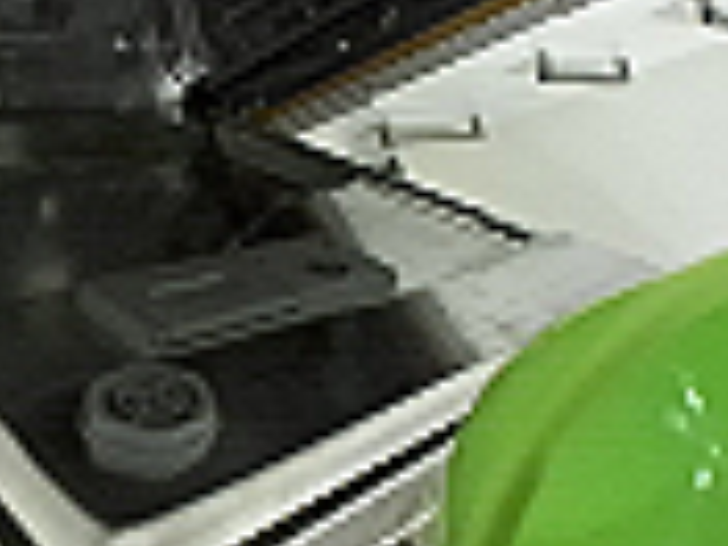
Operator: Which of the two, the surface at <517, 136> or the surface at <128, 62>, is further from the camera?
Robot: The surface at <517, 136>
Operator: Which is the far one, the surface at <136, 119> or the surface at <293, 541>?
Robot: The surface at <136, 119>
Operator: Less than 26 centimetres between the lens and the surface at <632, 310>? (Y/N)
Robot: Y
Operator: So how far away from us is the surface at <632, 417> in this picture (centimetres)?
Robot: 17.8 centimetres
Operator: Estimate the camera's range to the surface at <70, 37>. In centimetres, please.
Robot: 93.2 centimetres
